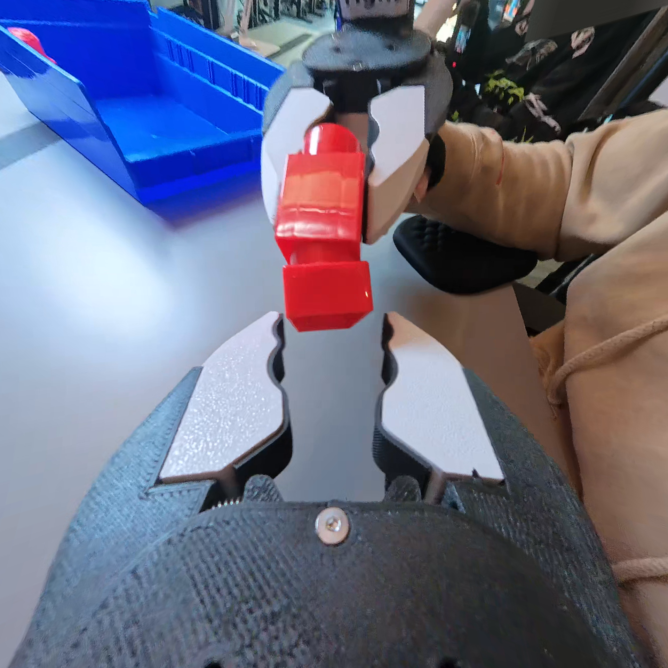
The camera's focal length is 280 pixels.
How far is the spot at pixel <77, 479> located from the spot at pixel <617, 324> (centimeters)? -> 35.2 cm
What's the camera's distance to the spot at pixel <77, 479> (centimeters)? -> 15.3 cm
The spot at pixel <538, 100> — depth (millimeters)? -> 705 mm
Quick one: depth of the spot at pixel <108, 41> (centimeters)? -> 38.4 cm
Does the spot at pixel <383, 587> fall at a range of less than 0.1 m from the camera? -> yes
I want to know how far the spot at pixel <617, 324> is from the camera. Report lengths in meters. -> 0.197 m
